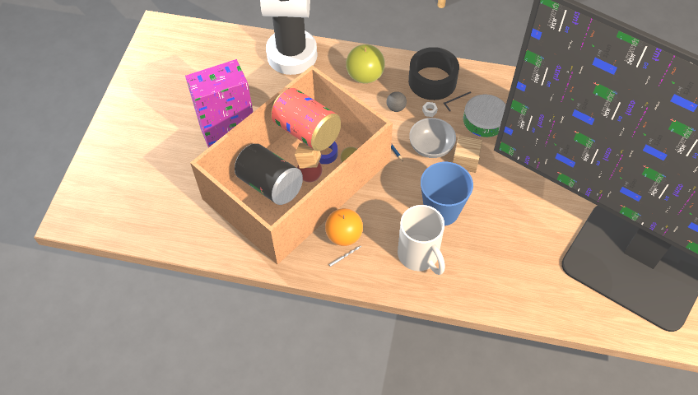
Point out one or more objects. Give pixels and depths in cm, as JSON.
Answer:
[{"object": "cup", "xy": [446, 189], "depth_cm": 137.2}, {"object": "can", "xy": [484, 115], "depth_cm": 144.6}]

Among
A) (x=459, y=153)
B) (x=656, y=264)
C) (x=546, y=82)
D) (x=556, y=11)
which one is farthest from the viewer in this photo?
(x=459, y=153)

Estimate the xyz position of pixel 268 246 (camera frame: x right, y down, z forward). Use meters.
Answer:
(-0.137, 0.084, 1.284)

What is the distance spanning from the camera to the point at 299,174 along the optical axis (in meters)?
1.339

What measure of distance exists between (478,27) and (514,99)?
156.6 cm

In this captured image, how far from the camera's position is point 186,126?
58.37 inches

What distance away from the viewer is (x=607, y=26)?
0.969 m

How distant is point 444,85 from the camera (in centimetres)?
147.8

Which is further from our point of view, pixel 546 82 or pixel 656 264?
pixel 656 264

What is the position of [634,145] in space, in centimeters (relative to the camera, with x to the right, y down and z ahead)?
(41.6, -7.6, 109.5)

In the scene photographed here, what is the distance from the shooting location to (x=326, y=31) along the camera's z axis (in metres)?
2.662

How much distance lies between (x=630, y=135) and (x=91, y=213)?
3.064ft

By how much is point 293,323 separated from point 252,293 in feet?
0.498

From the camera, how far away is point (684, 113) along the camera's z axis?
998mm

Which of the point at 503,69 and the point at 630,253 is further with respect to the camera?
the point at 503,69

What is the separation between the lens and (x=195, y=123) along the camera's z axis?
1.486m

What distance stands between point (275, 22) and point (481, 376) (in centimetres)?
109.6

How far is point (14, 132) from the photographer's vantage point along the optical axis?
244.0 centimetres
